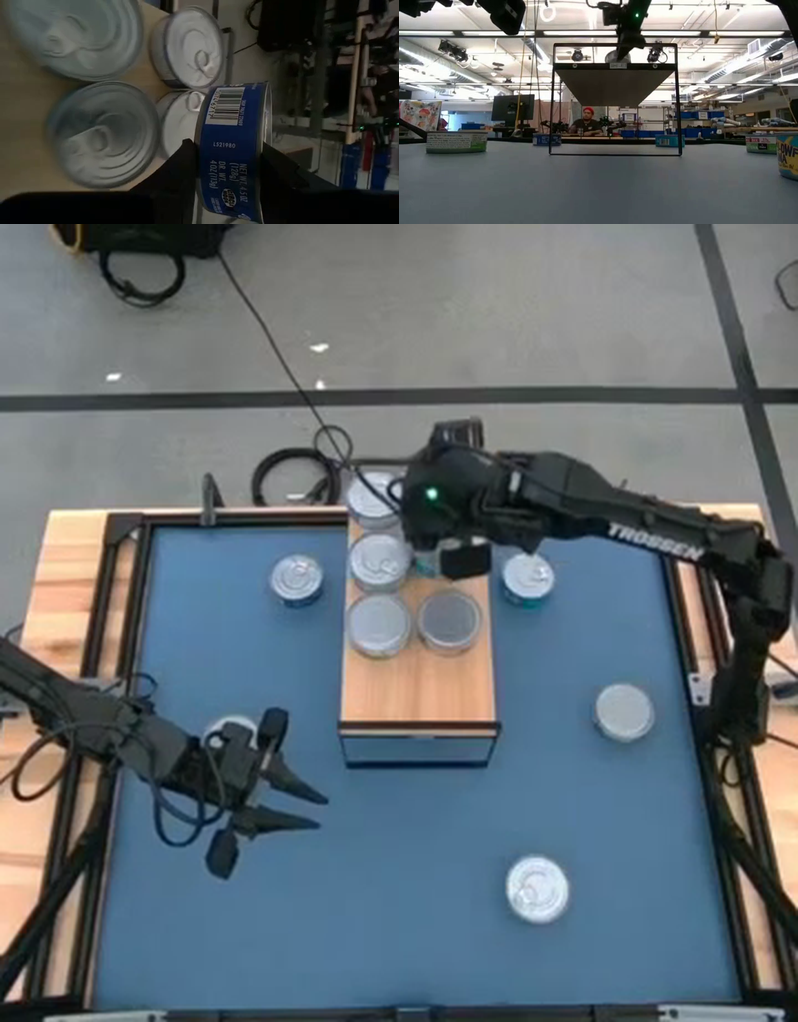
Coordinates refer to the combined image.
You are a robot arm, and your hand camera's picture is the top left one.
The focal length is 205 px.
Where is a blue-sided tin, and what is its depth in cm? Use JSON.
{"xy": [234, 149], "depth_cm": 8.7}
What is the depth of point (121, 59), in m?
0.161
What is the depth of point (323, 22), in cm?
197.9
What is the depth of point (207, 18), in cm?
22.3
